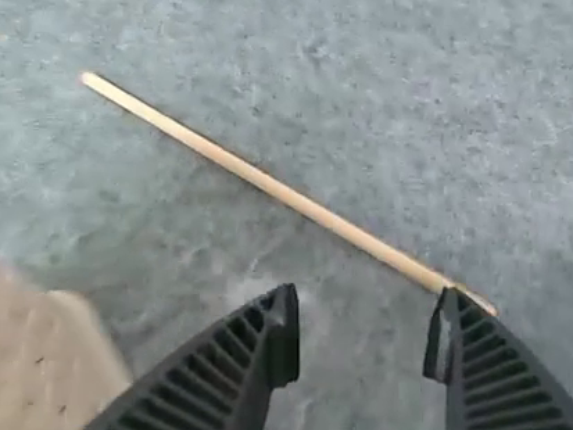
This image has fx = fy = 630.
Q1. Need to know how much deeper pixel (555, 268) is than pixel (167, 411). Give it in metres. Digits only.
A1. 0.13

Q2. Pixel (340, 330) and pixel (167, 411): distance in metres? Digits only.
A2. 0.15

Q3. How far does the camera sit from pixel (486, 362) in metres? Digits only.
A3. 0.11

Q4. What's the distance to pixel (471, 226) from the camera position in metres? Digits only.
A4. 0.24

